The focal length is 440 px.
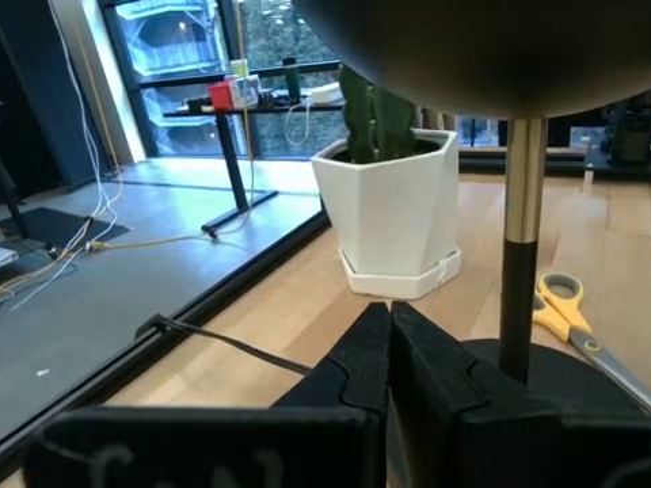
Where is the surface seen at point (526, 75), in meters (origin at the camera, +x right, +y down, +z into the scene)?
(0.058, -0.049, 0.124)

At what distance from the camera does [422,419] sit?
0.074 meters

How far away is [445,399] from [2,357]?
252.0cm

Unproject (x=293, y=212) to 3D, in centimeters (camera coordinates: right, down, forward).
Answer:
(-22.6, -23.1, 321.5)

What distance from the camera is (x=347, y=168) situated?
381mm

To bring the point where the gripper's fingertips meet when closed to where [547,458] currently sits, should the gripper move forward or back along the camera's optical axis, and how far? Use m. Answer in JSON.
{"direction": "back", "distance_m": 0.073}

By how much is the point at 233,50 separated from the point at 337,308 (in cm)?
380.8

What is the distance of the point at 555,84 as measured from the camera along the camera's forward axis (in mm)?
125

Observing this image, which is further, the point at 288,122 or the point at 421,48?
the point at 288,122

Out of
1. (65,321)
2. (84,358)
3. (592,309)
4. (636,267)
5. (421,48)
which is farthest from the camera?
(65,321)

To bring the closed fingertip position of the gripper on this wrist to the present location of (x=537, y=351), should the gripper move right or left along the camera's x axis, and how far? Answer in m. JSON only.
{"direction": "right", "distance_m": 0.133}

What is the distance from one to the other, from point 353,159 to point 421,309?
157 millimetres

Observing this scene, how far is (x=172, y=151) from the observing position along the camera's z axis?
4.766 m

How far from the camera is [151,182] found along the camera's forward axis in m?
4.353

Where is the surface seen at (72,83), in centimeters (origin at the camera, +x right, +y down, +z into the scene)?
(-234.5, -149.4, 418.6)

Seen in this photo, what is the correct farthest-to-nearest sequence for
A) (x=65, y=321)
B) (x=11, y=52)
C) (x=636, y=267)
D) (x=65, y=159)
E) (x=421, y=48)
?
(x=65, y=159) > (x=11, y=52) > (x=65, y=321) > (x=636, y=267) > (x=421, y=48)

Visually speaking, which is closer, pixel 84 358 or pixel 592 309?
pixel 592 309

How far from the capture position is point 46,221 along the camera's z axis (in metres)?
3.669

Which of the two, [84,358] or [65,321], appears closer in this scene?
[84,358]

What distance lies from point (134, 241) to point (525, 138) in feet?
10.445

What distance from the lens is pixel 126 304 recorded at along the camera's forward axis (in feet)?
7.605

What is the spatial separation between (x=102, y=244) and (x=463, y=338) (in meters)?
3.168

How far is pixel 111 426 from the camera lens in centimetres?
3.6

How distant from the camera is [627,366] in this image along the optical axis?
12.14 inches

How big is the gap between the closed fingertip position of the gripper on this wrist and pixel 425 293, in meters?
0.333

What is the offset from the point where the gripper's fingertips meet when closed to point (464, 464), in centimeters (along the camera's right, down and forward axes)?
(0.2, 0.8, -5.4)

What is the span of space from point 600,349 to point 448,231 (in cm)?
16.7
